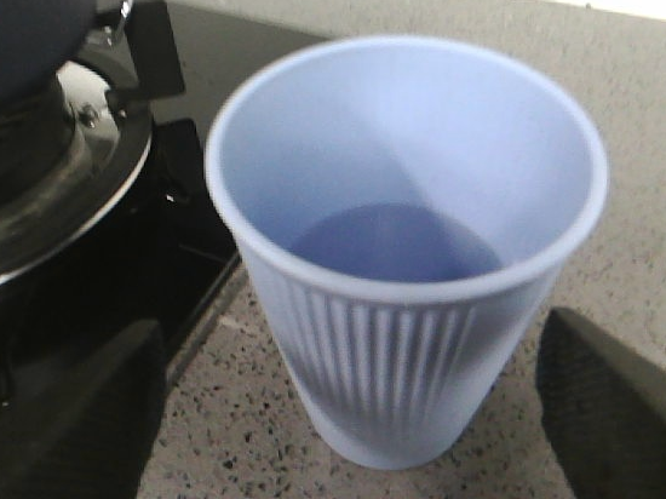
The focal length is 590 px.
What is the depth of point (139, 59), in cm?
26.7
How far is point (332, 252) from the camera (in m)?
0.165
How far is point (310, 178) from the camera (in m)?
0.160
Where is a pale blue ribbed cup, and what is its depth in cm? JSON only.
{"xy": [441, 126], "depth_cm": 15.8}
